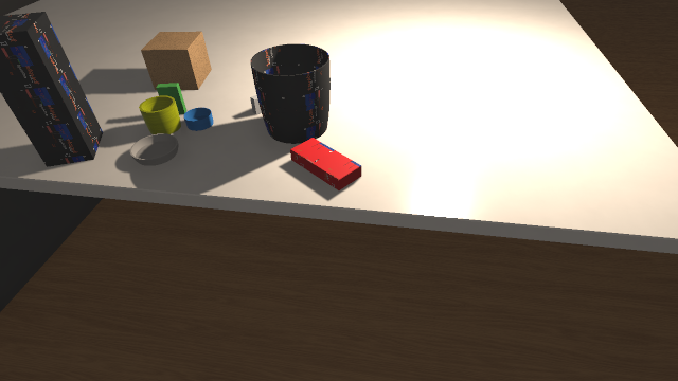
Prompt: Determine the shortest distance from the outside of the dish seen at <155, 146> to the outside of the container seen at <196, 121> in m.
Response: 0.05 m

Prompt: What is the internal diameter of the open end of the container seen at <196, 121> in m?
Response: 0.05 m

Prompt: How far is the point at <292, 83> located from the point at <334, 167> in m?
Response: 0.16 m

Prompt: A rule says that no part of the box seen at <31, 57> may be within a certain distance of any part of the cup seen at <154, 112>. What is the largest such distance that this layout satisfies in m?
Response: 0.09 m

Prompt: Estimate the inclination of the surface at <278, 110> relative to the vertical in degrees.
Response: 4°

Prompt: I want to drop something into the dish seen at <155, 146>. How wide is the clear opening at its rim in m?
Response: 0.08 m

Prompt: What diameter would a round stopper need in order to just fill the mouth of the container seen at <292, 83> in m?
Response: 0.14 m

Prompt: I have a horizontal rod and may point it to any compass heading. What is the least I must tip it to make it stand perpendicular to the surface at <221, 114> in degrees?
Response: 90°

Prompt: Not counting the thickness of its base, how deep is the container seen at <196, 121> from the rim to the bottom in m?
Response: 0.02 m

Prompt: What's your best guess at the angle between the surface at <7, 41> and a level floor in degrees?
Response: 90°

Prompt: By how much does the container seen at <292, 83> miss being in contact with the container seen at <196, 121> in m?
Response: 0.11 m

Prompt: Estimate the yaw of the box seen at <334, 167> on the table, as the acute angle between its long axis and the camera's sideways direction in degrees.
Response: 46°

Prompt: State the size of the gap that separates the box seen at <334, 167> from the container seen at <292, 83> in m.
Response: 0.02 m

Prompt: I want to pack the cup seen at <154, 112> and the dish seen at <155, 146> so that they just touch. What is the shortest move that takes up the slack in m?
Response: 0.02 m

